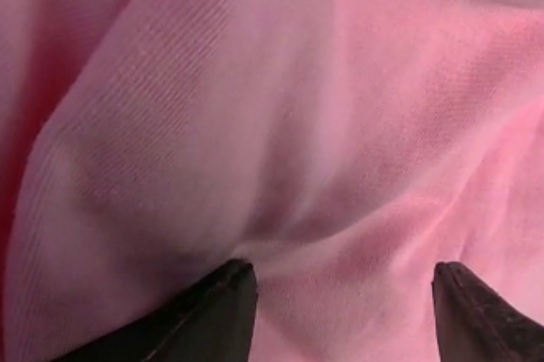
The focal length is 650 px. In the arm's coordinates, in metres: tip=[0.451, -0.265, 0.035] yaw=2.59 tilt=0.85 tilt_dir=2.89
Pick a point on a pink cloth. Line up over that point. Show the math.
Pink cloth: at (326, 43)
Where the gripper would land: (314, 256)
Offset right in the picture ≈ 0.003 m
Offset up in the picture ≈ 0.055 m
Picture right, in the arm's axes = (cos(yaw), sin(yaw)) = (cos(2.59), sin(2.59)) = (-0.852, 0.524)
Picture up, in the arm's axes = (-sin(yaw), cos(yaw)) = (-0.524, -0.852)
Move = offset right × picture right + offset up × picture up = 0.003 × (-0.852, 0.524) + 0.055 × (-0.524, -0.852) = (-0.031, -0.045) m
New position = tip + move = (0.451, -0.265) + (-0.031, -0.045) = (0.420, -0.310) m
Length of the move = √((-0.031)² + (-0.045)²) = 0.055 m
Lined up to begin with (within 0.02 m)? 0.055 ≥ 0.02, so no
